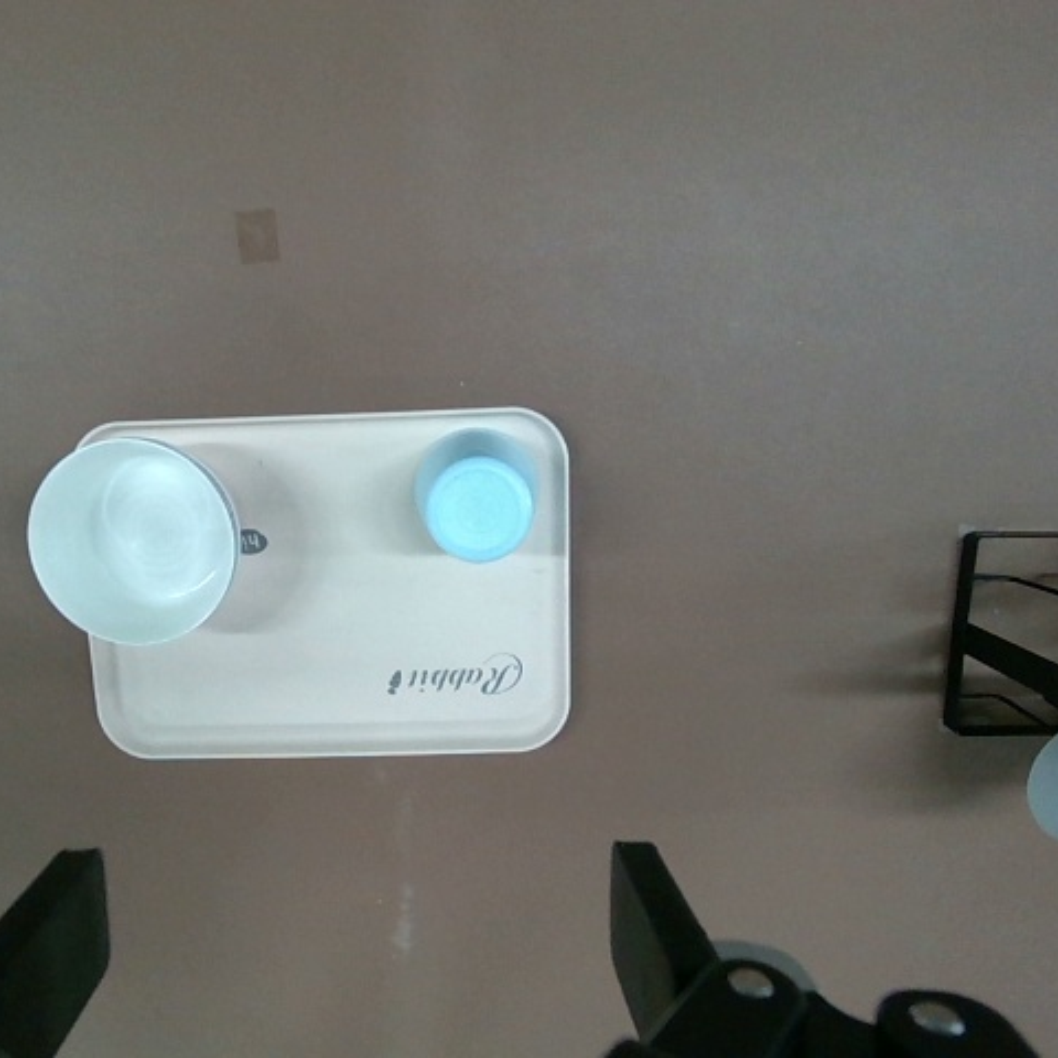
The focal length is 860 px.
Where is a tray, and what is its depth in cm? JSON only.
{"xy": [344, 686], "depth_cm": 55.5}
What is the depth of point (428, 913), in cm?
58.7
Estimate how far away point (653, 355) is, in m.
0.510
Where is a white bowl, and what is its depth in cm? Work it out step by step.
Position in the image: (135, 538)
Edge pixels: (57, 465), (208, 616)
Apparent size = √((208 − 57)² + (616 − 465)²) = 214 px
Physical size ≈ 11.9 cm
Depth = focal length × physical size / apparent size = 860 × 11.9 / 214 = 47.8 cm
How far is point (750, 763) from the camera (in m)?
0.559
